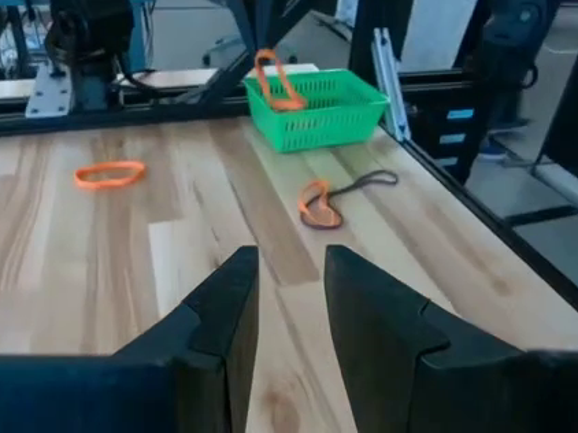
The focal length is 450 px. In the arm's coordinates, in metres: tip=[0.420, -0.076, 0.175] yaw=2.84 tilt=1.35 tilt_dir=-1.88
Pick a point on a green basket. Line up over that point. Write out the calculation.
Green basket: at (337, 122)
Going straight down, the gripper lands: below the picture
Gap right in the picture ≈ 0.087 m
Gap up in the picture ≈ 0.398 m
Picture right, in the arm's axes = (cos(yaw), sin(yaw)) = (cos(2.84), sin(2.84)) = (-0.955, 0.297)
Picture up, in the arm's axes = (-sin(yaw), cos(yaw)) = (-0.297, -0.955)
Move = gap right * picture right + gap up * picture up = 0.087 * (-0.955, 0.297) + 0.398 * (-0.297, -0.955) = (-0.201, -0.354) m
Goal = tip + move = (0.420, -0.076) + (-0.201, -0.354) = (0.219, -0.430) m
Distance to move = sqrt((-0.201)^2 + (-0.354)^2) = 0.407 m
Already lined up (within 0.02 m)? 0.407 >= 0.02, so no
